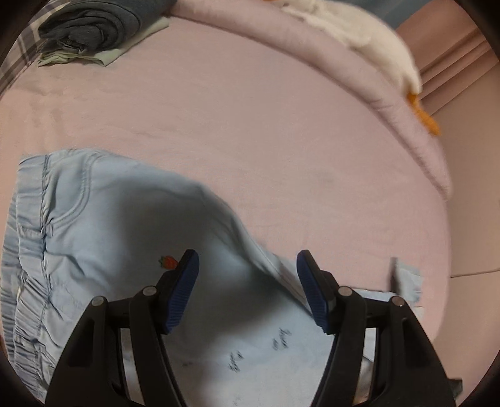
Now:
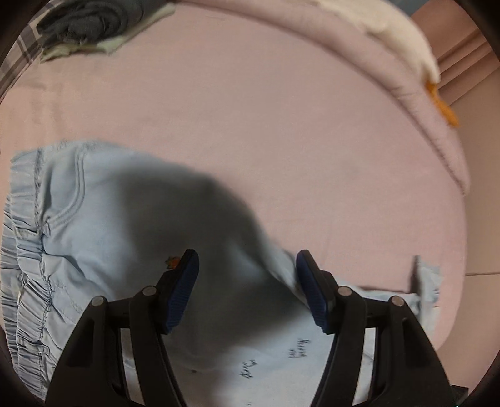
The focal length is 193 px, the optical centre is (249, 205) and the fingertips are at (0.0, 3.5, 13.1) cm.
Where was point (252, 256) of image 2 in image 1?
[240, 255]
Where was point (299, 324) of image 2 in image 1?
[281, 316]
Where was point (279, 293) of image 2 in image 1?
[263, 288]
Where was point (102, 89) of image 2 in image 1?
[101, 99]
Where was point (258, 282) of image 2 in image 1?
[245, 279]
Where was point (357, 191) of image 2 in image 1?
[332, 198]
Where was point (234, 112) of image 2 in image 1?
[223, 127]
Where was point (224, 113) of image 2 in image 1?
[213, 127]
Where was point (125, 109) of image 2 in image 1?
[123, 120]
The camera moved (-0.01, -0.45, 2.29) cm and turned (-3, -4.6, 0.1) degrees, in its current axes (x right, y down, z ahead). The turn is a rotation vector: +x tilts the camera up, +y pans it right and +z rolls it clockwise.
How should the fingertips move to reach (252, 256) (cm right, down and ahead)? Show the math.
In image 1: (240, 255)
Lens distortion: small
With the camera's turn undone = (240, 255) rotated by (3, 4.6, -0.1) degrees = (256, 244)
Shift in y = 244 - 256 = -12 px
Pixels from centre = 244 - 205 = 39 px
Depth = (focal length * move down - pixels from centre * move ahead) / shift = (193 * (-0.45) - 39 * 2.29) / (-12) = (-86.85 - 89.31) / (-12) = -176.16 / (-12) = 14.7 cm
Right of the camera = (x - centre x) * depth / focal length = (252 - 249) * 14.7 / 193 = 0.2 cm
Down from the camera = (y - centre y) * depth / focal length = (256 - 205) * 14.7 / 193 = 3.9 cm
From the fingertips = (right, down, depth) - fingertips = (0.2, 3.9, 14.7) - (0.0, 3.5, 13.1) = (0.2, 0.4, 1.6) cm
Between the fingers? maybe
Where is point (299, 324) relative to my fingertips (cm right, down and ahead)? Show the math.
In image 1: (281, 316)
Lens distortion: too large to triangulate
Depth ≈ 13.6 cm
Right of the camera ≈ 4.2 cm
Down from the camera ≈ 10.1 cm
From the fingertips = (right, down, depth) - fingertips = (4.2, 10.1, 13.6) - (0.0, 3.5, 13.1) = (4.2, 6.6, 0.5) cm
Between the fingers? no
